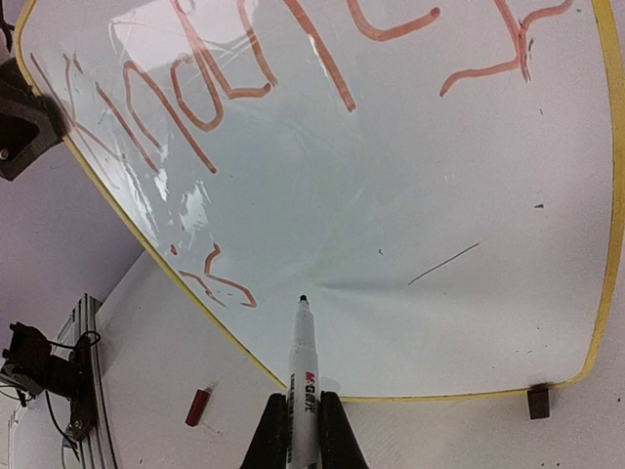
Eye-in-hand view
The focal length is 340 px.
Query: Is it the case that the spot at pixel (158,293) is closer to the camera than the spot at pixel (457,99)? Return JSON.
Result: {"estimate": false}
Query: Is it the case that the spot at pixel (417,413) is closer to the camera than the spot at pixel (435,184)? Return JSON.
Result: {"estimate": false}
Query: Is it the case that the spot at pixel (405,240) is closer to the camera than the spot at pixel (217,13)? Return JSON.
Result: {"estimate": false}
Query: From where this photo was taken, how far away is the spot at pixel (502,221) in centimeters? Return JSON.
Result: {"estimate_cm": 10}
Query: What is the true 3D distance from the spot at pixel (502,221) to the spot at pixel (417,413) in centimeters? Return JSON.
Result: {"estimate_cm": 17}
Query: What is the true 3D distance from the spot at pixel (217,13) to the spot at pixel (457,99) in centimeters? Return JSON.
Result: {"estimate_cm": 8}
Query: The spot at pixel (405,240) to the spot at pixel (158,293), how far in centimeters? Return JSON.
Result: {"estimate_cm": 45}
